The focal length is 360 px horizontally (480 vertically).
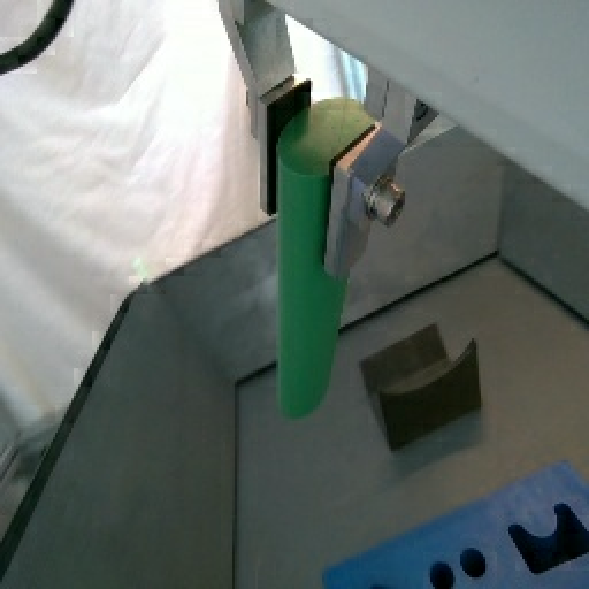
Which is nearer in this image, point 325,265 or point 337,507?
point 325,265

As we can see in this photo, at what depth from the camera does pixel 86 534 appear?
346 mm

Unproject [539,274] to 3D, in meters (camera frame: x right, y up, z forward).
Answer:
(0.386, 0.025, 0.546)

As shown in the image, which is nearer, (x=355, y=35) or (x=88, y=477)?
(x=355, y=35)

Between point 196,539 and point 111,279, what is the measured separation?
1.760ft

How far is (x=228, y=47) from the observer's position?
2.272 feet

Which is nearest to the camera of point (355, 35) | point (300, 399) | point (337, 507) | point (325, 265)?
point (355, 35)

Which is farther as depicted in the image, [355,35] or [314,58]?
[314,58]

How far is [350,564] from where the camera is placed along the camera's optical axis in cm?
32.0

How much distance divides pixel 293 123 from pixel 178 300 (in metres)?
0.607

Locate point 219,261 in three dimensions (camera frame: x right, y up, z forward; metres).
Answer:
(-0.133, 0.053, 0.708)

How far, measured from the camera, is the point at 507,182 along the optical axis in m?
0.659

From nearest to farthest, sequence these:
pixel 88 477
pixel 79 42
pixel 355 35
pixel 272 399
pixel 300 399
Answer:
pixel 355 35 < pixel 300 399 < pixel 88 477 < pixel 272 399 < pixel 79 42

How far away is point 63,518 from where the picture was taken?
1.128ft

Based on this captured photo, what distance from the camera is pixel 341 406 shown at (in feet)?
1.736

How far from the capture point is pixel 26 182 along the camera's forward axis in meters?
0.722

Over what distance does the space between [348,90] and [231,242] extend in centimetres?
32.9

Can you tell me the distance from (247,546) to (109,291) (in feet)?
1.850

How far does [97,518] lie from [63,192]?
56.6 centimetres

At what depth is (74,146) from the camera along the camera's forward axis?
2.341 ft

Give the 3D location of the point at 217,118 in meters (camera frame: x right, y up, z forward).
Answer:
(-0.141, 0.270, 0.724)

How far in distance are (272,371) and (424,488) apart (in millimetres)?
310

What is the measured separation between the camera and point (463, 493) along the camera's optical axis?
1.242 ft
